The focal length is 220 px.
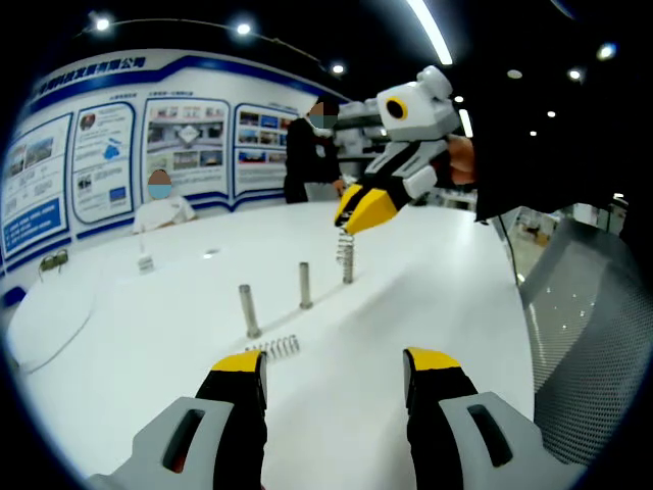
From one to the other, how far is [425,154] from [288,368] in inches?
9.17

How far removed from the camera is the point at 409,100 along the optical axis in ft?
0.528

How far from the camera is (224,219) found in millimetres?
862

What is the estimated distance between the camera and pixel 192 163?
66.26 inches

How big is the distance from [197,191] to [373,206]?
2205 mm

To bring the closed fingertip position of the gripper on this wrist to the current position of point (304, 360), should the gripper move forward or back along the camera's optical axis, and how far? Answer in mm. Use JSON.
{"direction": "forward", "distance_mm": 62}

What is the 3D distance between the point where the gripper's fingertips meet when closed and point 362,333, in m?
0.109

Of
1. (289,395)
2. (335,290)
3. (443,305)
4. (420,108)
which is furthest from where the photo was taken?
(335,290)

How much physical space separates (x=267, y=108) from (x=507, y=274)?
2.746 meters

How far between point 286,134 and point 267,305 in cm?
272.6

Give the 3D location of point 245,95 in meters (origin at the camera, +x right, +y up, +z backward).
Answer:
(-0.966, 1.753, -1.840)

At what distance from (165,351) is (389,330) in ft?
0.803

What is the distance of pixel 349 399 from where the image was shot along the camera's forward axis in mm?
137

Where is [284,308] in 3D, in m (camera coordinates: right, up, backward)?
(-0.058, -0.072, -0.259)

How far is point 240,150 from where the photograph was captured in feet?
6.728

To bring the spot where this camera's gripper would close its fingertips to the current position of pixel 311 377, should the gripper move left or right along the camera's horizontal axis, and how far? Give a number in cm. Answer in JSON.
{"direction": "left", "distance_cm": 2.0}

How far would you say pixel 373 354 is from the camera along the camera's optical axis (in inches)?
7.29

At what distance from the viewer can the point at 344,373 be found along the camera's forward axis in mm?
165

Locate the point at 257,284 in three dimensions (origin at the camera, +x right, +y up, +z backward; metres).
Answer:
(-0.113, -0.052, -0.318)

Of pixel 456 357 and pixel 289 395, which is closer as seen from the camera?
pixel 289 395

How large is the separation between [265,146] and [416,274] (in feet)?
8.188

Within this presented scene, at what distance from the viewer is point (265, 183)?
2438 millimetres

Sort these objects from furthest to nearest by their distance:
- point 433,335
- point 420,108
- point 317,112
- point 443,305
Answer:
1. point 317,112
2. point 443,305
3. point 433,335
4. point 420,108

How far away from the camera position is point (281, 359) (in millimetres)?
177

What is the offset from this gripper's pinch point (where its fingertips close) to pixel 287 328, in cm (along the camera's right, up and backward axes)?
(-5.1, -2.6, -10.7)

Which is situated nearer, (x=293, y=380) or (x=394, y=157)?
(x=293, y=380)

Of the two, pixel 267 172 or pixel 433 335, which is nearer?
pixel 433 335
